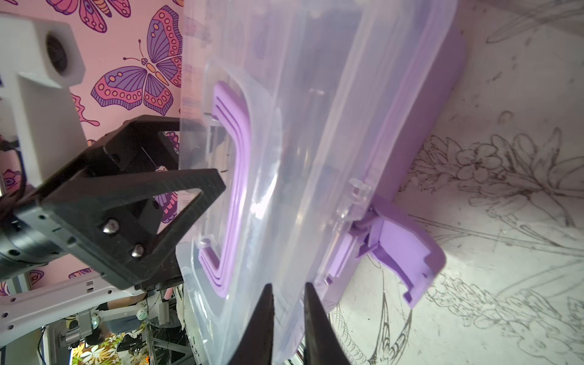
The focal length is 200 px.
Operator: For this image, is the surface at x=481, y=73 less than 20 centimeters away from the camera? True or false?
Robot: true
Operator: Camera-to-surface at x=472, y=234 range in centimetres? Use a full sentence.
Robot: By my estimate, the surface at x=472, y=234 is 13.2 centimeters from the camera.
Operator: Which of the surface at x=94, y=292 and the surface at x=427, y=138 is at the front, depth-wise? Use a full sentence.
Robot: In this photo, of the surface at x=94, y=292 and the surface at x=427, y=138, the one closer to the camera is the surface at x=427, y=138.
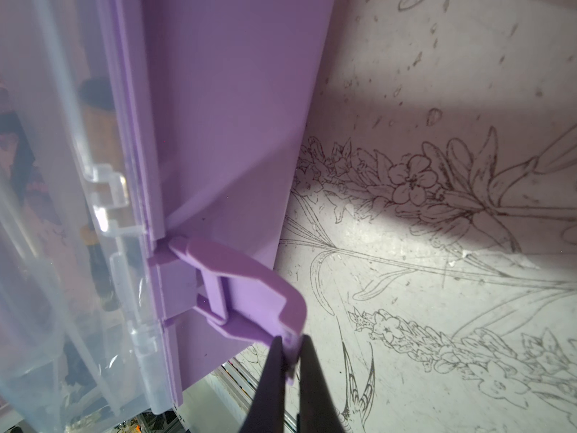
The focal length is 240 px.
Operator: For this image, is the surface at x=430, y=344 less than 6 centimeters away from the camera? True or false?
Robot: false
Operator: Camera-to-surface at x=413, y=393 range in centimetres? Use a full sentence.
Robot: By my estimate, the surface at x=413, y=393 is 14.9 centimeters from the camera.
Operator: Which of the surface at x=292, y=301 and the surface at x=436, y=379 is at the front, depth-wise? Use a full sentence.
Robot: In this photo, of the surface at x=292, y=301 and the surface at x=436, y=379, the one closer to the camera is the surface at x=292, y=301.
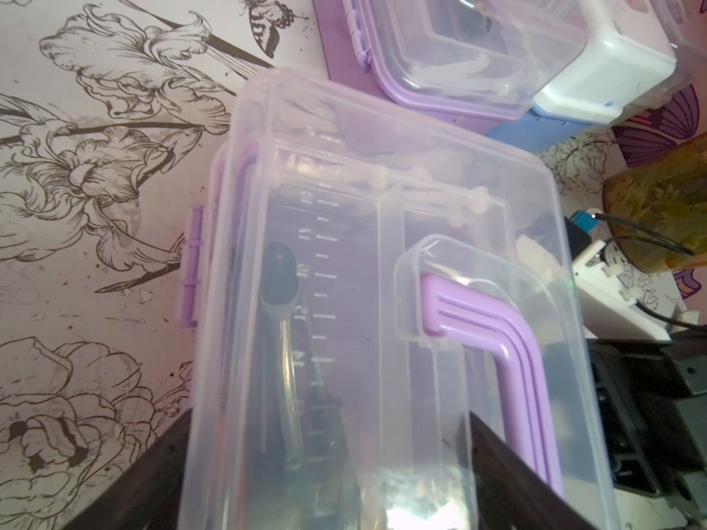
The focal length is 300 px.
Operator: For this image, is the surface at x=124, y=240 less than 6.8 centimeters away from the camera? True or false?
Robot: false
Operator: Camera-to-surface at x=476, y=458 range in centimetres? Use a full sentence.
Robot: By my estimate, the surface at x=476, y=458 is 8.7 centimeters from the camera.
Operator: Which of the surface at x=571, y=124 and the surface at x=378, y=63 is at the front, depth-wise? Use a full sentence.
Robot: In this photo, of the surface at x=571, y=124 and the surface at x=378, y=63, the one closer to the camera is the surface at x=378, y=63.
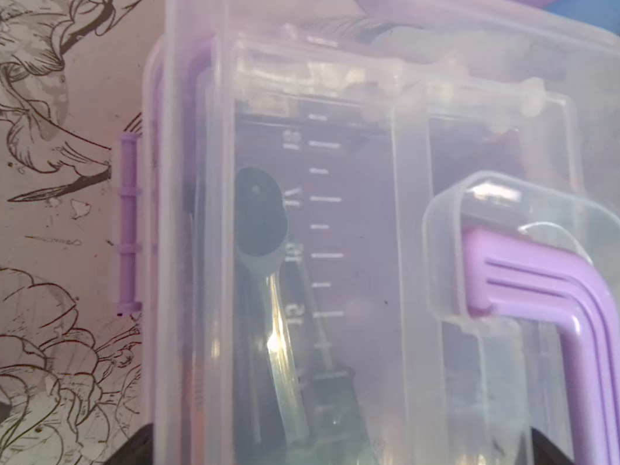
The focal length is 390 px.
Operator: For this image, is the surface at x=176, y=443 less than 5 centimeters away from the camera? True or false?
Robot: false
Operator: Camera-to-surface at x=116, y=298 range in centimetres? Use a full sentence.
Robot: By my estimate, the surface at x=116, y=298 is 17.5 centimeters from the camera.
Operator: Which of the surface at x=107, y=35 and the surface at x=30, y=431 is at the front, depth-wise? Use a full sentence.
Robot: In this photo, of the surface at x=107, y=35 and the surface at x=30, y=431, the one closer to the camera is the surface at x=30, y=431.
